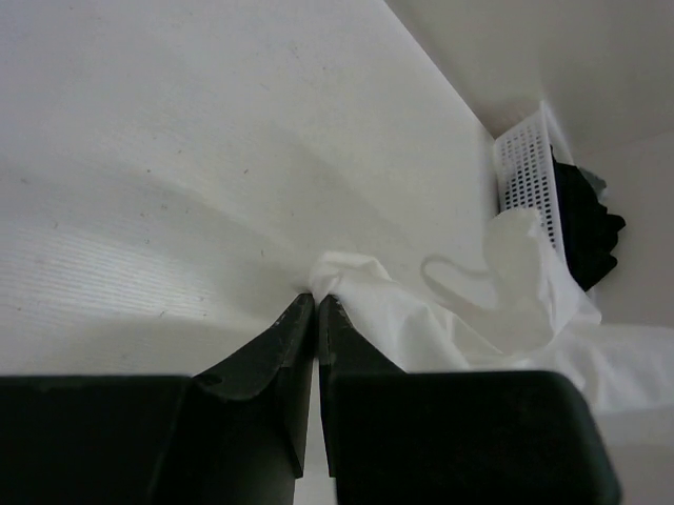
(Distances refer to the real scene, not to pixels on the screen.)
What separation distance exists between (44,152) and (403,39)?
0.515 metres

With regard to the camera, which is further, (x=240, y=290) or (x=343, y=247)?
(x=343, y=247)

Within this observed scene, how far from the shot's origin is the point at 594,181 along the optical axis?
84.6cm

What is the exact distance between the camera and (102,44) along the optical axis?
9.86 inches

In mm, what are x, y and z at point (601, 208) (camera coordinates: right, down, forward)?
(535, -97, 798)

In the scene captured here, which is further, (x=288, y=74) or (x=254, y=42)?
(x=288, y=74)

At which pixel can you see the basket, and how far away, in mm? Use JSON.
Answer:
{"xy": [523, 174], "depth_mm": 728}

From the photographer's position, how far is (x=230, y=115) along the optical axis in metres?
0.317

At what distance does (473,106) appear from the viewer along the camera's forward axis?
76.6 cm

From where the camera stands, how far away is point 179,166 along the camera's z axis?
0.908 feet

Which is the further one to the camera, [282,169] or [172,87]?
[282,169]

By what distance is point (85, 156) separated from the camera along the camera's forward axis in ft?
0.763

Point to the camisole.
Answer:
(395, 316)

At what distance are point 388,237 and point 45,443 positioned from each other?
0.437m

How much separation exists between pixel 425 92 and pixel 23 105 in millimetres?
526

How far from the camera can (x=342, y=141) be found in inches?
16.67

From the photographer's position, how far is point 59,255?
0.214 m

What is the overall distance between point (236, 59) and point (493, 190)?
0.573 m

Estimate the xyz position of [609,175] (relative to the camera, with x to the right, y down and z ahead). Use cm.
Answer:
(58.9, -17.5, 85.4)
